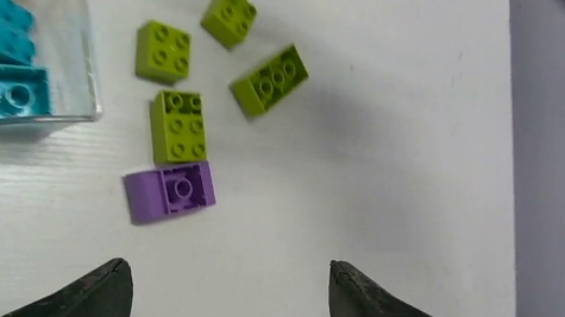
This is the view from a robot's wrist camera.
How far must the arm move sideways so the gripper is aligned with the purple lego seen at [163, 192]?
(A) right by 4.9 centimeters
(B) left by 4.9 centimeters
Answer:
(B)
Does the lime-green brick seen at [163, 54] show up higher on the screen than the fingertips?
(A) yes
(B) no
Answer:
(A)
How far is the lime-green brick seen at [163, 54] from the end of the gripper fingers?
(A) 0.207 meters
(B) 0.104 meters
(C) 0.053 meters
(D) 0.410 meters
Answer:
(A)
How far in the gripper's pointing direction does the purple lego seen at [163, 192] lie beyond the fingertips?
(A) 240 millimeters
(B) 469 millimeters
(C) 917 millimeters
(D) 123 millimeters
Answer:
(D)
